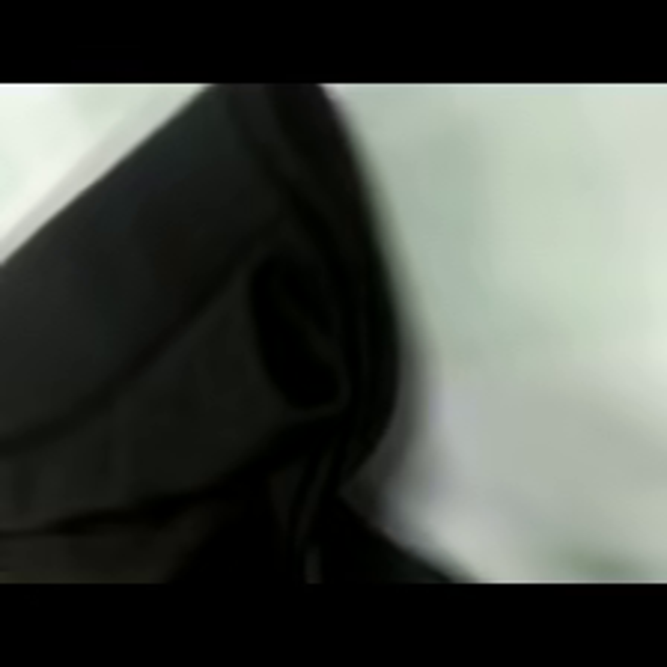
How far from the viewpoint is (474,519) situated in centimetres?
16.3

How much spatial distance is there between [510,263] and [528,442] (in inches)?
1.58

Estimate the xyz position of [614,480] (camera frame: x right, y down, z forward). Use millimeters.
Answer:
(66, 23, 140)

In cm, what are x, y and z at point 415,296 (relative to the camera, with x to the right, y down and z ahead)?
(2.9, -1.7, 15.5)

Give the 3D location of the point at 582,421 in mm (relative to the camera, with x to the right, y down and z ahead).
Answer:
(60, 10, 139)

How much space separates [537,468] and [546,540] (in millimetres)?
18

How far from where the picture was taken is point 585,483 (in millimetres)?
144

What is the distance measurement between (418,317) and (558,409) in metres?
0.036

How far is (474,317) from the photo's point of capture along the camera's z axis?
147 millimetres

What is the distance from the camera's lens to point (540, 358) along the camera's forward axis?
0.140 metres

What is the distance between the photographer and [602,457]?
14.0 centimetres

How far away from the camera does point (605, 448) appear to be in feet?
0.453

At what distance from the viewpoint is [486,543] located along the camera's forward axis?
0.535 ft

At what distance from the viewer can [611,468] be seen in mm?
139

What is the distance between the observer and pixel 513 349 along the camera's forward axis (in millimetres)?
144
